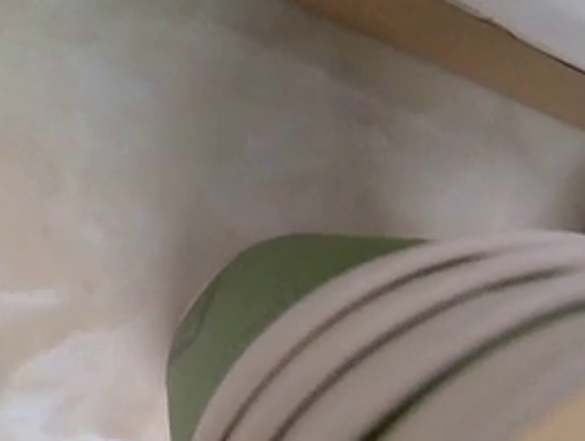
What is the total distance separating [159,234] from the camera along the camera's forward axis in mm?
212

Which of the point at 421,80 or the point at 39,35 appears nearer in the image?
the point at 39,35

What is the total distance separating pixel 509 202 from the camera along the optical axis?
23.4 cm

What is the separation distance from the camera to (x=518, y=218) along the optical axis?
0.767ft

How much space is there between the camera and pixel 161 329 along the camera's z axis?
0.214 meters

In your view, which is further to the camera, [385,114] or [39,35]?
[385,114]

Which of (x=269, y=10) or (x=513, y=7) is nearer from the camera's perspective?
(x=513, y=7)

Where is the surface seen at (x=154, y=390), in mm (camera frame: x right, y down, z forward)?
(-34, 41, 215)

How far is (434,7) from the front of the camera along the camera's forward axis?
6.89 inches

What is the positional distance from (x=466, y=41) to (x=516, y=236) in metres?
0.042

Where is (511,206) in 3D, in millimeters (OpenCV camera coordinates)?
(57, -3, 234)

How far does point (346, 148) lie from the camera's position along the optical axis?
221mm

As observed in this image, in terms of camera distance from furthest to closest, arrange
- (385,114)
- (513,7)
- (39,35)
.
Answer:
(385,114) → (39,35) → (513,7)

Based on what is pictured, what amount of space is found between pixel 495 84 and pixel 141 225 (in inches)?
3.62

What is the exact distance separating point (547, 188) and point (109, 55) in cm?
11.7

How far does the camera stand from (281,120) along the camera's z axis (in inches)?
8.52

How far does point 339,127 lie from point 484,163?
40 mm

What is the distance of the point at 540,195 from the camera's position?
0.774 ft

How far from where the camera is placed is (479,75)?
0.217 meters

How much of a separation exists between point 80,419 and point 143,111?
7.4 cm

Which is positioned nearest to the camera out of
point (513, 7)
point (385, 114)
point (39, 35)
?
point (513, 7)

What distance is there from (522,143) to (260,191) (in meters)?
0.070

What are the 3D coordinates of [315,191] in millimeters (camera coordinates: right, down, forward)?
(6, -7, 220)
